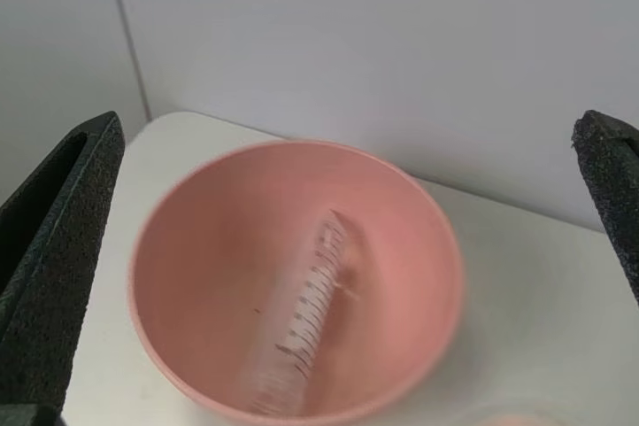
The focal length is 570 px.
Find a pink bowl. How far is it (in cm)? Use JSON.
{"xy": [227, 226], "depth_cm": 32.0}
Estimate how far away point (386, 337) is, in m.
0.292
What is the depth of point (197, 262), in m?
0.307
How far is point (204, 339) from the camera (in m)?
0.293
